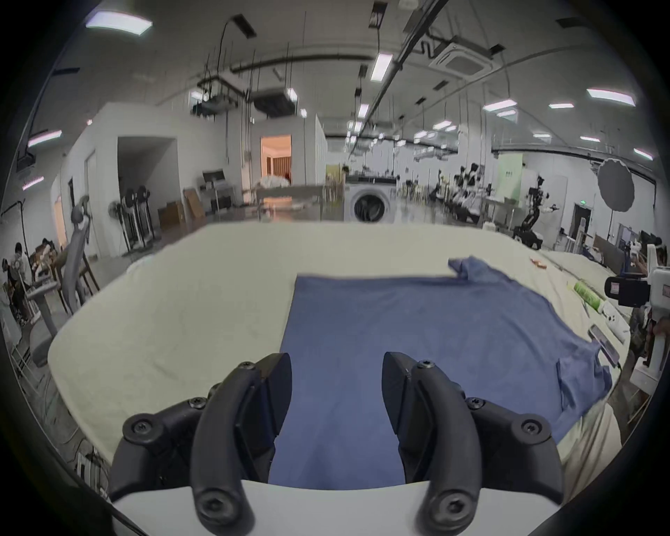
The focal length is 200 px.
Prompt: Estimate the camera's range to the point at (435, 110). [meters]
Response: 5.803

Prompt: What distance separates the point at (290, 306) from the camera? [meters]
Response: 0.395

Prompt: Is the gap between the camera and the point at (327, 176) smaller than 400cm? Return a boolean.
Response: false

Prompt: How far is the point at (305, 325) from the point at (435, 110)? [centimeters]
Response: 963.1

